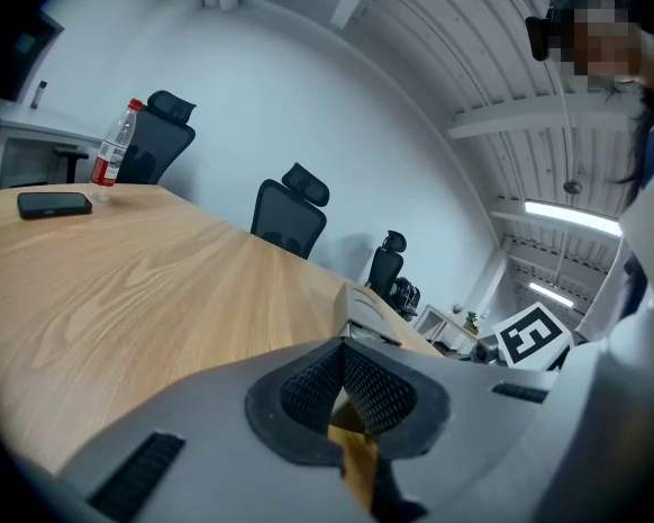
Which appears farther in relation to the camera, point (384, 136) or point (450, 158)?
point (450, 158)

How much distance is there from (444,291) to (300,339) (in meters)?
3.150

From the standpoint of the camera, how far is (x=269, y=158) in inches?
49.35

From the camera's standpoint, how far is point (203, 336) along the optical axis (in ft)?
0.560

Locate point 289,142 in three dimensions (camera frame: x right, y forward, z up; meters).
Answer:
(-0.331, 1.247, 1.004)

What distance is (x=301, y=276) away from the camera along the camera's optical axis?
0.565 meters

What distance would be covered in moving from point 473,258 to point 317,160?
10.666 feet

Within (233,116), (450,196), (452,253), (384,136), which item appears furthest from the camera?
(452,253)

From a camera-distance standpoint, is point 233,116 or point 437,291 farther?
point 437,291

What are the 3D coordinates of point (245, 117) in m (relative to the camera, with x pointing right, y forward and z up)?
(-0.685, 1.066, 1.163)

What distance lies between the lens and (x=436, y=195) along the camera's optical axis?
1857mm

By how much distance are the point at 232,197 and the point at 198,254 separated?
3.978 feet

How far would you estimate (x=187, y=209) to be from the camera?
497mm

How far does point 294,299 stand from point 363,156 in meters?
1.592

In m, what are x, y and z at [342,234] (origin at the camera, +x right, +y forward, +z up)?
(0.151, 1.684, 0.272)

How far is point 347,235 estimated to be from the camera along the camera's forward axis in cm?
170.8

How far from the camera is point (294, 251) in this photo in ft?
3.608

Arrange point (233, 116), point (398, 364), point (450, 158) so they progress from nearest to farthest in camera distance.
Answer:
point (398, 364) < point (233, 116) < point (450, 158)

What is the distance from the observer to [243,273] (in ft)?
1.194

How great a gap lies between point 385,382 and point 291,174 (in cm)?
103.6

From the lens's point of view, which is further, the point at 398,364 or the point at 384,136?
the point at 384,136

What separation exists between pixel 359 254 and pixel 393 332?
1.534m

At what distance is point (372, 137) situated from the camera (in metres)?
1.405
